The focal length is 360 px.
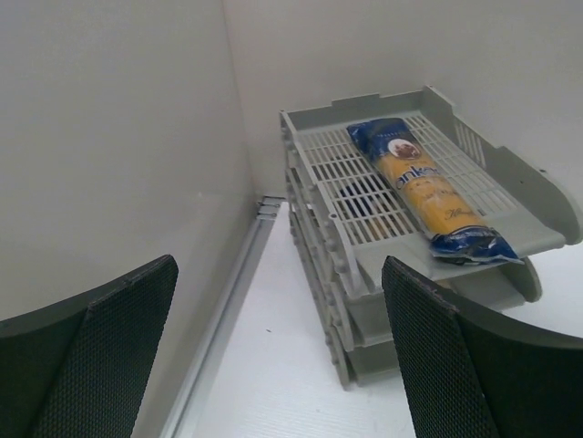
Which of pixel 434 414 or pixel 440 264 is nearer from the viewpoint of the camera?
pixel 434 414

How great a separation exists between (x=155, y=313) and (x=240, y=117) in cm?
59.8

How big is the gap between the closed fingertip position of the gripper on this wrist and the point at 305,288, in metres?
0.468

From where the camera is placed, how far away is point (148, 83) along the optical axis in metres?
0.390

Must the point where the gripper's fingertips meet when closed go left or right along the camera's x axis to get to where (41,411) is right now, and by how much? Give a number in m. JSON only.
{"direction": "left", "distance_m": 0.045}

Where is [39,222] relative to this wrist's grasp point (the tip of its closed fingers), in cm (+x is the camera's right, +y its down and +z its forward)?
(-18.9, -1.7, 12.5)

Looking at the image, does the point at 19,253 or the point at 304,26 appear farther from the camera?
the point at 304,26

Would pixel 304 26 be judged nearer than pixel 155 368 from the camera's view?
No

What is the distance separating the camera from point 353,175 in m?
0.486

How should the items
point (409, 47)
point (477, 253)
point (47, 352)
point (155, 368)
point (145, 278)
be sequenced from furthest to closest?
point (409, 47)
point (155, 368)
point (477, 253)
point (145, 278)
point (47, 352)

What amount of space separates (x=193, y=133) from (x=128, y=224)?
0.589 ft

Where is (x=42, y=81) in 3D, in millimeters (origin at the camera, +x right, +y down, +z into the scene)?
(-187, -105, 265)

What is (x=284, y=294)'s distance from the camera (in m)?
0.603

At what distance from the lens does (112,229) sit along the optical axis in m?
0.357

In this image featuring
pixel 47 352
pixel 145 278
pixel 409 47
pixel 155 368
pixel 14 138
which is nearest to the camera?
pixel 47 352

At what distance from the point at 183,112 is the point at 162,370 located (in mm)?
345

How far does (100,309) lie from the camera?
0.093 meters

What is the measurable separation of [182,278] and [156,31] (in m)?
0.316

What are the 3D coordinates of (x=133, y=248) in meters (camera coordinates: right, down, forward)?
(-0.175, 0.029, 0.395)

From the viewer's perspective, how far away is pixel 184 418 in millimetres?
481

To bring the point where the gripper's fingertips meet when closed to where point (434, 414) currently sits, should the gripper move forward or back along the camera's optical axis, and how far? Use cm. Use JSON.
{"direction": "back", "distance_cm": 5.9}

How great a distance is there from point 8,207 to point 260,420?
1.230 ft

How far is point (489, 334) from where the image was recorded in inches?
2.73

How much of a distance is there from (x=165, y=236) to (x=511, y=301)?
43.0cm

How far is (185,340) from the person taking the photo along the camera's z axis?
0.535 meters

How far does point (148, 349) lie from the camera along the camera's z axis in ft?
0.396

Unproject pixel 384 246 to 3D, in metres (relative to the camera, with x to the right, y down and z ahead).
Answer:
(0.098, 0.026, 0.376)
